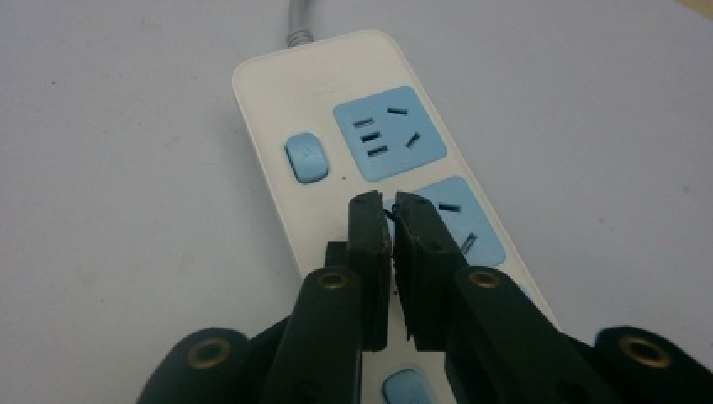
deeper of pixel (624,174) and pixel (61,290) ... pixel (624,174)
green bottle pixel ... not in view
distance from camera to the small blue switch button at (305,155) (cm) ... 12.7
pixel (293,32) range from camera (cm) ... 16.3
